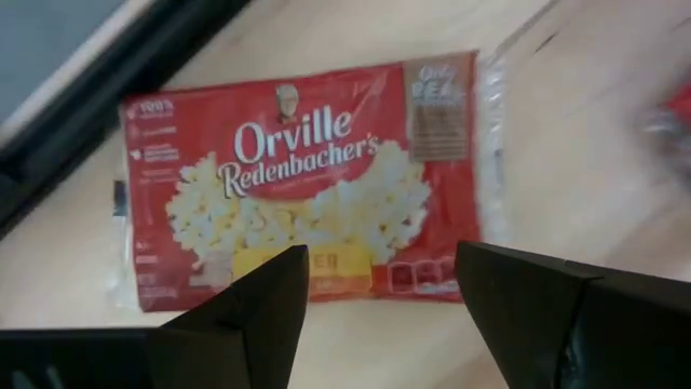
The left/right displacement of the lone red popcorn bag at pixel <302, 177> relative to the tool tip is 3.3 cm left.
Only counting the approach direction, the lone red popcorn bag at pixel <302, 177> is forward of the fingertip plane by 7.0 cm.
